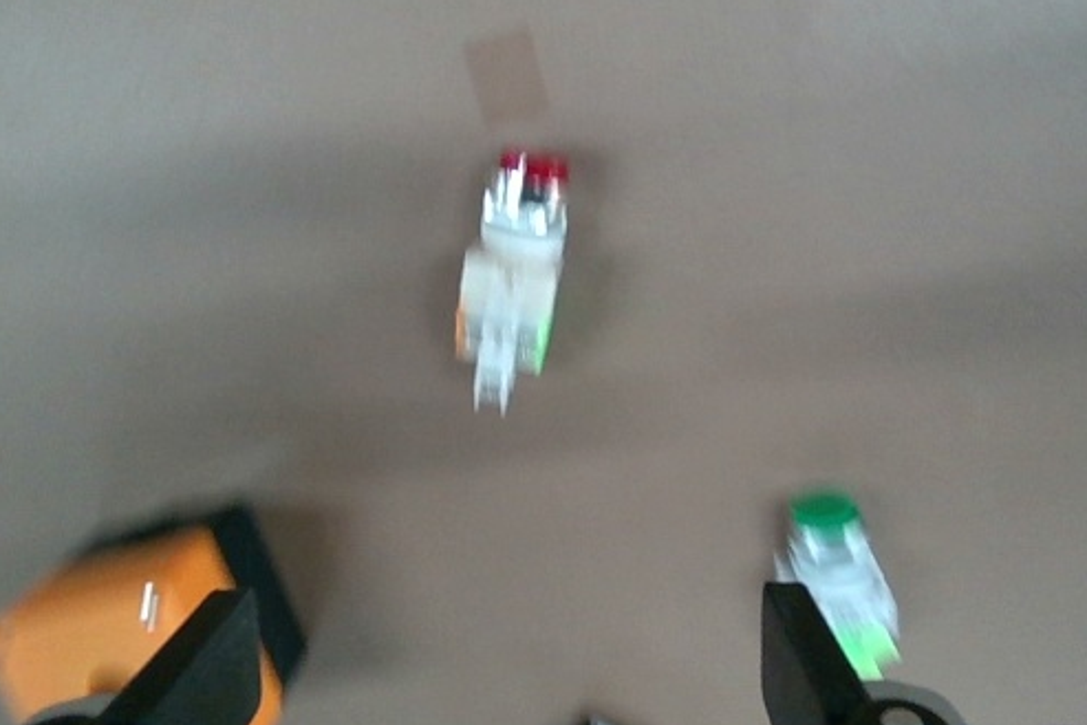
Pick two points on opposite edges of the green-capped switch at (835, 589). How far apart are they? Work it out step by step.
Actual span ≈ 7.0 cm
Endpoints: (799, 497), (871, 679)
Apparent span = sqrt((871 - 799)^2 + (679 - 497)^2) = 196 px
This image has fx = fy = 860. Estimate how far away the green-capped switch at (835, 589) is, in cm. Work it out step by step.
Distance from the camera = focal length * actual span / apparent span = 860 * 7.0 / 196 = 30.7 cm
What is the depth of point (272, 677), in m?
0.32
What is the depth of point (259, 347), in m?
0.32
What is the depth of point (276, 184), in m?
0.30
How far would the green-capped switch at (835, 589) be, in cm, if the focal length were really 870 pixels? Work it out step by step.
Distance from the camera = focal length * actual span / apparent span = 870 * 7.0 / 196 = 31.1 cm
